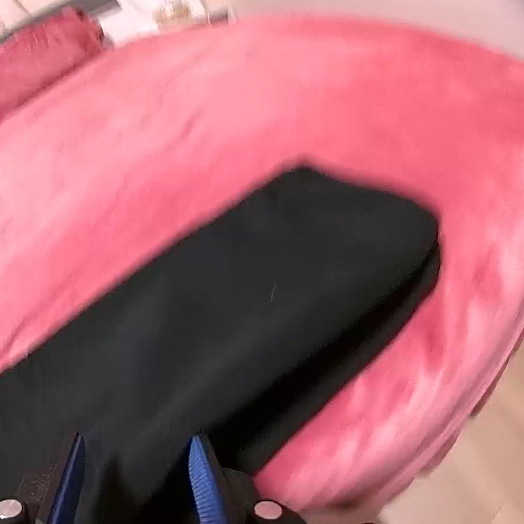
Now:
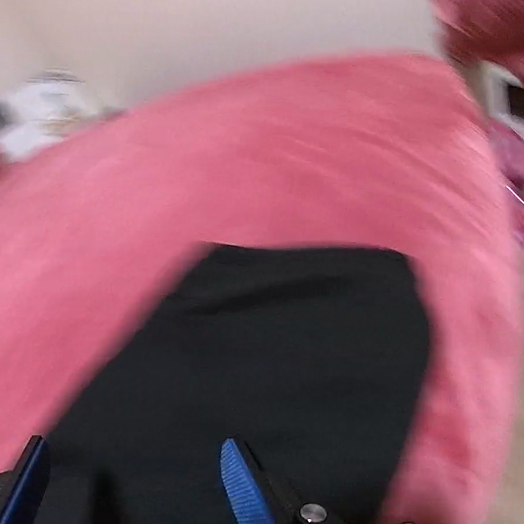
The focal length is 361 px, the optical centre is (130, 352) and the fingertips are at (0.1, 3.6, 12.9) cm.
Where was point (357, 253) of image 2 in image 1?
[400, 199]
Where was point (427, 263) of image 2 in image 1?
[452, 226]
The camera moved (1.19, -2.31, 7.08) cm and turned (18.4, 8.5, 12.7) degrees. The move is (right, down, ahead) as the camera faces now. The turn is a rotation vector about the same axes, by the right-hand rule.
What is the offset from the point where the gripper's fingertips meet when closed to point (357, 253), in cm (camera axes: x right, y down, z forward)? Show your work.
Match in image 1: (400, 199)
Lens distortion: too large to triangulate
Estimated depth ~ 16.1 cm
Right of the camera ~ 12.3 cm
Down from the camera ~ -5.4 cm
Offset = (right, down, depth) - fingertips = (12.3, -5.4, 16.1) - (0.1, 3.6, 12.9) = (12.2, -9.0, 3.2) cm
Between the fingers? no
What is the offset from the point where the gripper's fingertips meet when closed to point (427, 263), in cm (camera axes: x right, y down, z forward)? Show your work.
Match in image 1: (452, 226)
Lens distortion: too large to triangulate
Estimated depth ~ 13.5 cm
Right of the camera ~ 15.5 cm
Down from the camera ~ -4.6 cm
Offset = (right, down, depth) - fingertips = (15.5, -4.6, 13.5) - (0.1, 3.6, 12.9) = (15.4, -8.2, 0.6) cm
Between the fingers? no
